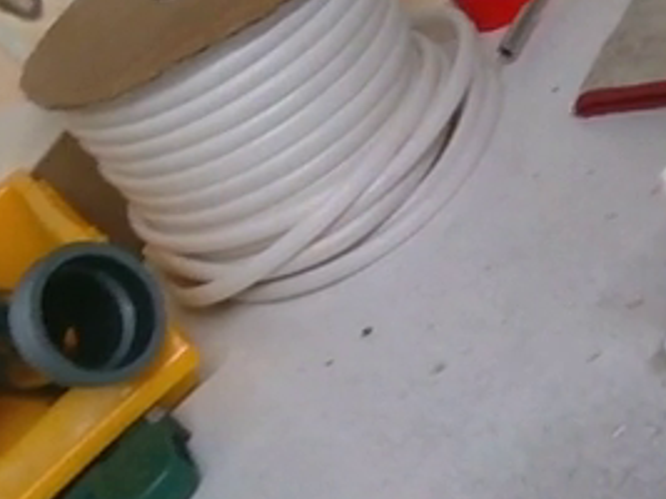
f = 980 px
<question>Say which is more distant from the camera: the spot at 250,427 or the spot at 622,273.</question>
<answer>the spot at 250,427</answer>
<question>what depth is the spot at 594,382 at
[inches]</question>
<answer>about 12.7in</answer>
<question>I need to know which is nearer the camera, the spot at 130,340 or the spot at 31,230.</question>
<answer>the spot at 130,340</answer>
